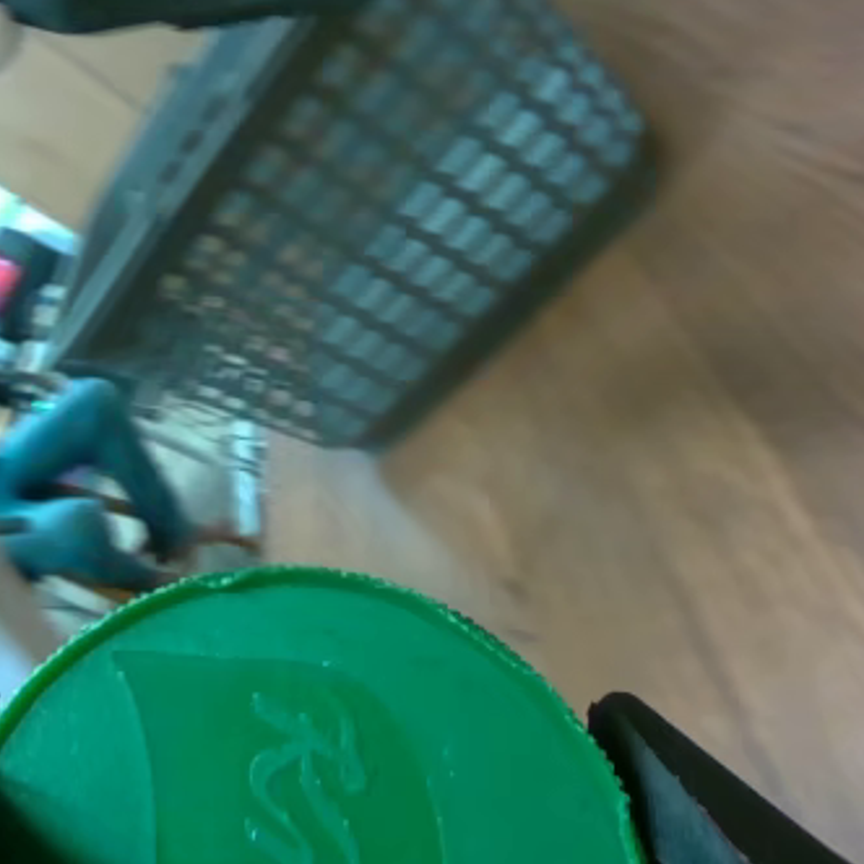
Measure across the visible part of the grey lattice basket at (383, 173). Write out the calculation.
Physical span ≈ 36.2 cm
Opposite edges: (146, 387), (552, 8)
Span in pixels = √((552 - 146)² + (387 - 8)²) = 555 px
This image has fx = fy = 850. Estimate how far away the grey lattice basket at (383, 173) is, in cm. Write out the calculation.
Depth = focal length × physical span / span in pixels = 850 × 36.2 / 555 = 55.4 cm
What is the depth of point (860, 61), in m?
0.48
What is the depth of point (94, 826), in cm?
6.8
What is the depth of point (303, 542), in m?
0.76
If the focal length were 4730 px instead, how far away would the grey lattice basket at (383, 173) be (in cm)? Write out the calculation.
Depth = focal length × physical span / span in pixels = 4730 × 36.2 / 555 = 308.5 cm
